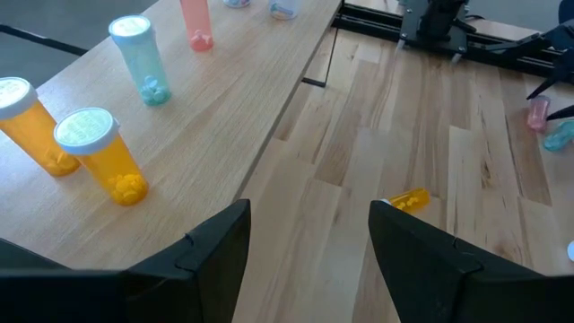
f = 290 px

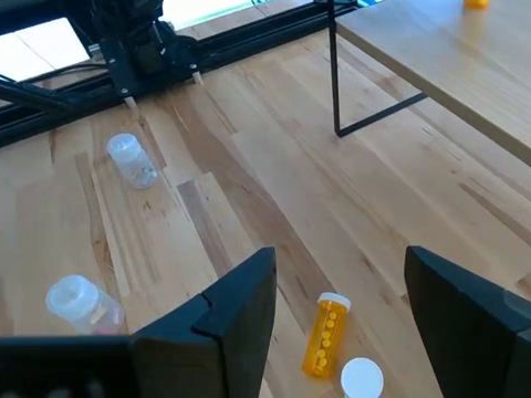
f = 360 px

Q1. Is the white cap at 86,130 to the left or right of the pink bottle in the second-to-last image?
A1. Left.

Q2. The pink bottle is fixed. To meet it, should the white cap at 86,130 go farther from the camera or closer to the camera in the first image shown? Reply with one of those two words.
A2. Farther.

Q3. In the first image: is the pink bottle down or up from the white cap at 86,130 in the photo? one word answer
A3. Up.

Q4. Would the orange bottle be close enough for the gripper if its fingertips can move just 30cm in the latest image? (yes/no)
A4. Yes.

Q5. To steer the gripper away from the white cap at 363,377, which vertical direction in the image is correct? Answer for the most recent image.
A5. Up.

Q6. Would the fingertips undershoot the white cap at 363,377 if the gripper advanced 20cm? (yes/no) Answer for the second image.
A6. No.

